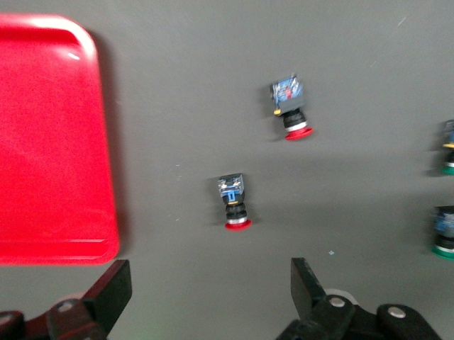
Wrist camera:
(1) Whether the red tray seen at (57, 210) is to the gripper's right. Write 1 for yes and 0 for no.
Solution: 0
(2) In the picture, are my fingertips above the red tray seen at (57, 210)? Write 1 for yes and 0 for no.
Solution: 0
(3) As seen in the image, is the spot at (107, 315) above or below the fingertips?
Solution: below
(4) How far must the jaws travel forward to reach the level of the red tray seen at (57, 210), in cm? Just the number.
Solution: 24.7
